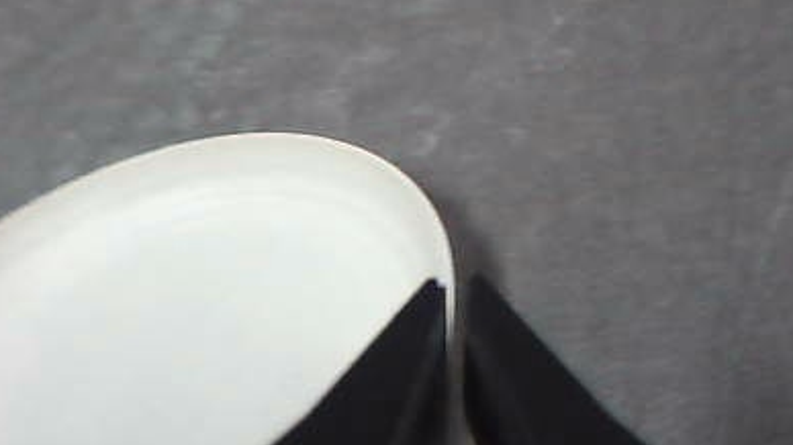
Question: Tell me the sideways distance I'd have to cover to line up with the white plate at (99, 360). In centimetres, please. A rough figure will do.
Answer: Left: 12 centimetres

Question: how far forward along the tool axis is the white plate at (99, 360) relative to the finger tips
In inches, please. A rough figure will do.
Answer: Approximately 6 inches

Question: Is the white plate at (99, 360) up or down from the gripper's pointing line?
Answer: Down

